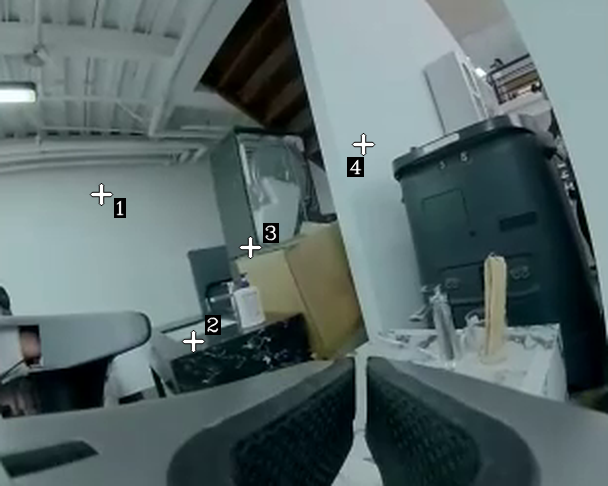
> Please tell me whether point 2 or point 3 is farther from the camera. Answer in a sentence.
The more distant is point 3.
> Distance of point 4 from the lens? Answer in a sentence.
I'd estimate 4 feet.
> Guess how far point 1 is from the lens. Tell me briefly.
Roughly 11 feet.
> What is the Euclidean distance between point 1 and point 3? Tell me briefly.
About 8 feet apart.
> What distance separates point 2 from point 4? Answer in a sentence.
It's about 3 feet.
